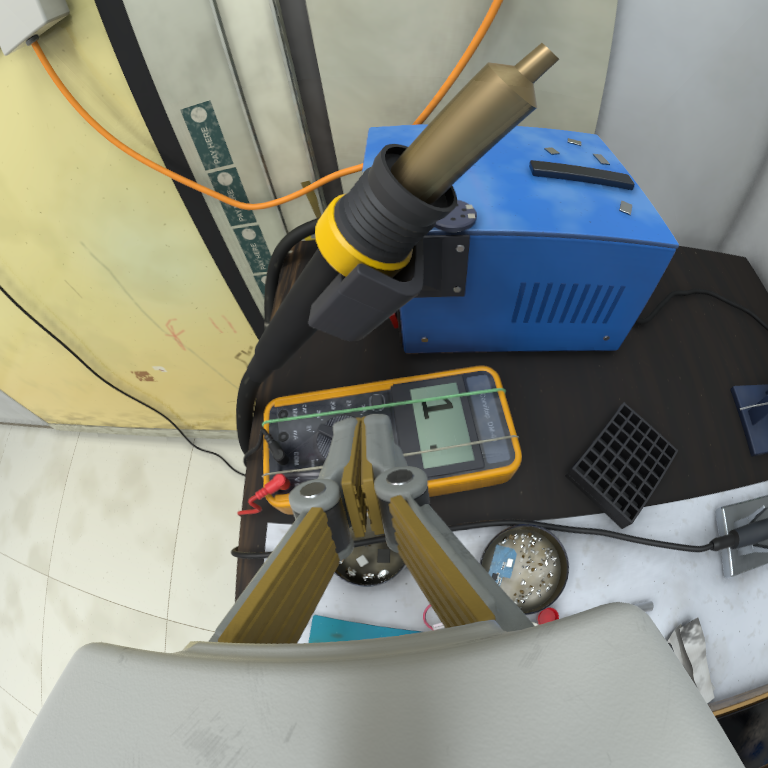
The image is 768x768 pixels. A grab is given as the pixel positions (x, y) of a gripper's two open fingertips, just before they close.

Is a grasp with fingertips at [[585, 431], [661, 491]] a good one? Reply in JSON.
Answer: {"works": true}

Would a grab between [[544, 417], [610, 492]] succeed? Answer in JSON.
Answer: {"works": false, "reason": "finger_hits_object"}

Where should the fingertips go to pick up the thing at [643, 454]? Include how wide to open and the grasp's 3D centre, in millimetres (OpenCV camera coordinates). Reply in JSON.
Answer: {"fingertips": [[584, 430], [658, 499]], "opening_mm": 86, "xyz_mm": [190, 65, 269]}

